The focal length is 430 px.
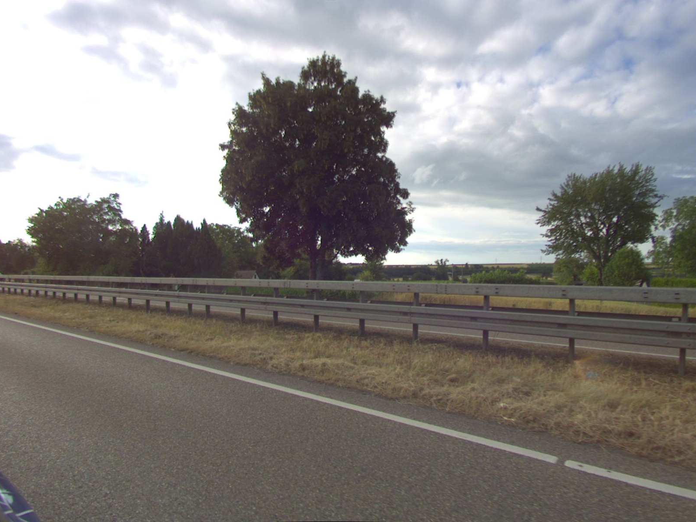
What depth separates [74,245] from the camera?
4798cm

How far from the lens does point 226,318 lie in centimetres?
1258

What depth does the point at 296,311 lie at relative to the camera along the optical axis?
972cm

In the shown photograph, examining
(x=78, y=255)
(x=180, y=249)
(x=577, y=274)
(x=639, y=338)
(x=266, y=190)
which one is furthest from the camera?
(x=577, y=274)

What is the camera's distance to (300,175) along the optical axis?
71.3 ft

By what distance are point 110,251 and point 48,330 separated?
140ft

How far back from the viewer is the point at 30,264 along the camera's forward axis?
6689 cm

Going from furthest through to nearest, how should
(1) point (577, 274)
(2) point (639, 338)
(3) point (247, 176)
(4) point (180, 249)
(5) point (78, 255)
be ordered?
(1) point (577, 274)
(5) point (78, 255)
(4) point (180, 249)
(3) point (247, 176)
(2) point (639, 338)

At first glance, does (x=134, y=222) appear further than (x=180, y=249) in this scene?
Yes

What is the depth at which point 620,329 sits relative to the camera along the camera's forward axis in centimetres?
603

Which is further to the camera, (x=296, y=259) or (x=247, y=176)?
(x=296, y=259)

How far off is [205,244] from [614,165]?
46.9 metres

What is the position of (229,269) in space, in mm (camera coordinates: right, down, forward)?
(-18860, 1338, 68471)

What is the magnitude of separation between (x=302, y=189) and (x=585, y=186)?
47.3m

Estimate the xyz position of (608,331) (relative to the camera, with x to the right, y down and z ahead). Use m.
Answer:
(3.57, 0.94, 6.09)

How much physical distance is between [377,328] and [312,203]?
12215 millimetres

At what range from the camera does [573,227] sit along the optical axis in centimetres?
5306

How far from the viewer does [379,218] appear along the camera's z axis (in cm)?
2291

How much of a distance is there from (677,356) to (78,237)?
55169mm

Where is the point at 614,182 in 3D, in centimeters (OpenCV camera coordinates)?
(3215, -926, 5356)

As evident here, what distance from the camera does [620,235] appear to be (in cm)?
4830

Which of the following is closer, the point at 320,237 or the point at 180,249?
the point at 320,237

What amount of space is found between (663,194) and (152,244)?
60669mm
